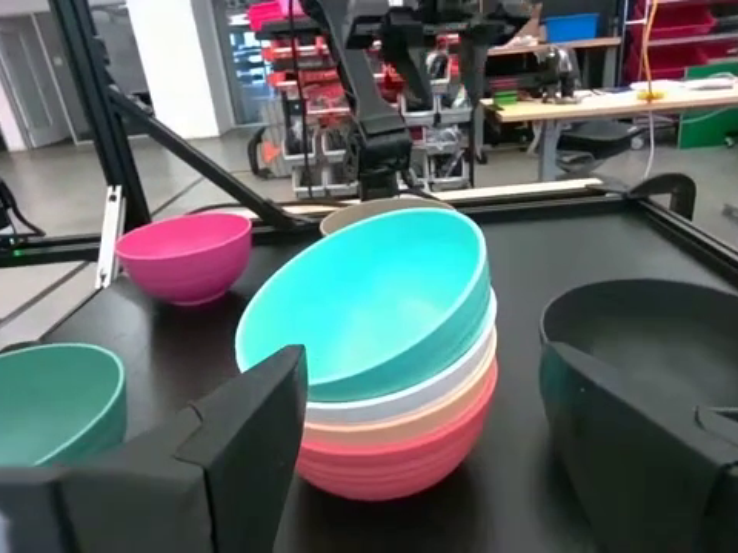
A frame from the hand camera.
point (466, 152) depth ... 228 centimetres
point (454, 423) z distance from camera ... 24 centimetres
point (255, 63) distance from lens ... 522 centimetres
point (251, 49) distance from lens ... 516 centimetres
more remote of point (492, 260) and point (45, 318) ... Point (45, 318)
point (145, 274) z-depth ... 50 centimetres
